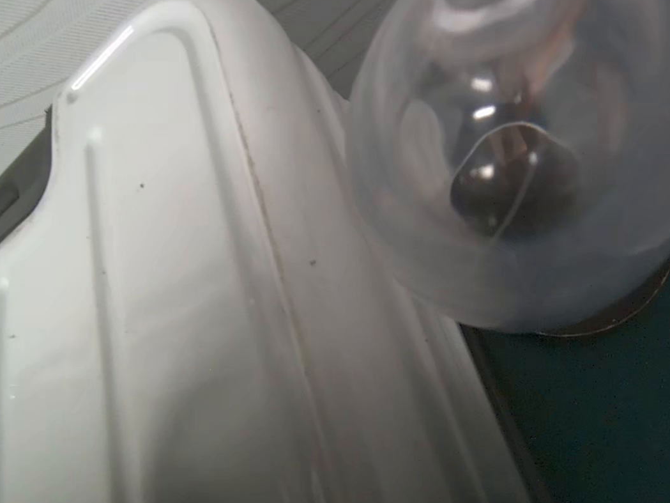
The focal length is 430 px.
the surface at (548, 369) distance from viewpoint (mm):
283
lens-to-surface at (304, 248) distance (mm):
113
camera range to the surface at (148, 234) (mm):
129
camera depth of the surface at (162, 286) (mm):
121
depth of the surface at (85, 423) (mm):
118
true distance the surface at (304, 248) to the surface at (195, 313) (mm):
35
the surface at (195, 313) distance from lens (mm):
115
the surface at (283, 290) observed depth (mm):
107
